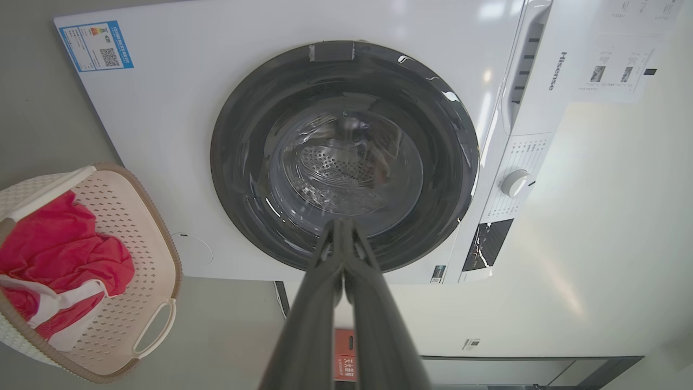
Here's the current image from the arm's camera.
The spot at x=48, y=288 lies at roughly 352mm from the camera.
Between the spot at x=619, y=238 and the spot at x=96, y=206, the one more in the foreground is the spot at x=96, y=206.
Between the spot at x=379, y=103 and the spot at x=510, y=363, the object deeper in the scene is the spot at x=510, y=363.
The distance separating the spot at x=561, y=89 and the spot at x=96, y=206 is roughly 859mm.
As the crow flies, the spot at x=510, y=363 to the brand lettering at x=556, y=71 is 2178mm.
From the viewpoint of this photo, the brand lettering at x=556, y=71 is 438mm away.
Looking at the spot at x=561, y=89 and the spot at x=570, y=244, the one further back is the spot at x=570, y=244.
